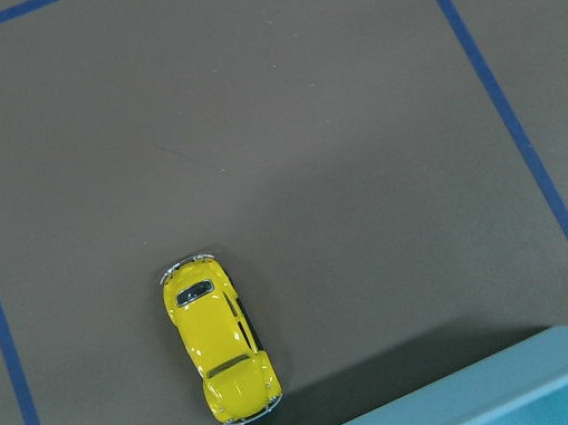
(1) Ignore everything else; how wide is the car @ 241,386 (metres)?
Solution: 0.046 metres
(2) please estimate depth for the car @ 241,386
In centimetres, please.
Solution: 32.5 centimetres
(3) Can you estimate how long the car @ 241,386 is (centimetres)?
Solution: 11.4 centimetres
